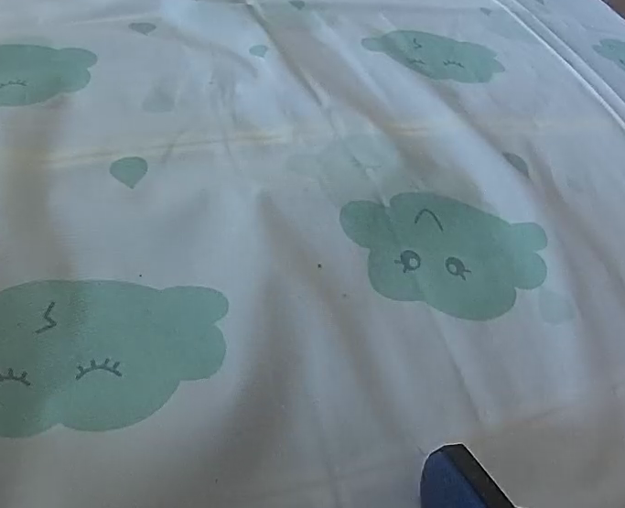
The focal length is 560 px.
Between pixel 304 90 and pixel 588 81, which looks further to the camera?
pixel 588 81

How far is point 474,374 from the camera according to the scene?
139mm

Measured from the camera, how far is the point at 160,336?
0.13 metres

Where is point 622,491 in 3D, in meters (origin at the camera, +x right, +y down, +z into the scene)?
(0.087, 0.060, 0.126)

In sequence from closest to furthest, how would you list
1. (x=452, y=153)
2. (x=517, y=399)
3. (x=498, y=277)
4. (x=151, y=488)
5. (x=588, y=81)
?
(x=151, y=488) → (x=517, y=399) → (x=498, y=277) → (x=452, y=153) → (x=588, y=81)

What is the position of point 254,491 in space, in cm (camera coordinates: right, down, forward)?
(-1.0, 4.9, 10.9)

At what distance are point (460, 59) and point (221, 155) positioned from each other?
5.44 inches

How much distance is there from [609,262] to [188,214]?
14.3 cm

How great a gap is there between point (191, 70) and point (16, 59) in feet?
0.23

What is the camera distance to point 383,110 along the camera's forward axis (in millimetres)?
204

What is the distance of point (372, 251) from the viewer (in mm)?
158

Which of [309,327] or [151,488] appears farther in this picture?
[309,327]

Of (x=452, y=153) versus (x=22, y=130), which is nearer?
(x=22, y=130)

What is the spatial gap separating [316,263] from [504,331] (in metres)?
0.06

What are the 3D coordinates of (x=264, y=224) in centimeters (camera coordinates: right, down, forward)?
(-1.3, -0.8, 15.5)

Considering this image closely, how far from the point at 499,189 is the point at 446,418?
3.54 inches

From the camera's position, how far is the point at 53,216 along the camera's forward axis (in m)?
0.14

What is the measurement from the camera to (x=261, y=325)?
0.14 m

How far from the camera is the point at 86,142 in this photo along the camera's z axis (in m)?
0.16

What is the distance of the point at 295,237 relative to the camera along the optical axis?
0.508 feet

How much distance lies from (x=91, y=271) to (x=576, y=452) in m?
0.14

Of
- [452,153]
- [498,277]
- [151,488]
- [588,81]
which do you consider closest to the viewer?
[151,488]

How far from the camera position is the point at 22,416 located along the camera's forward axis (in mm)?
107
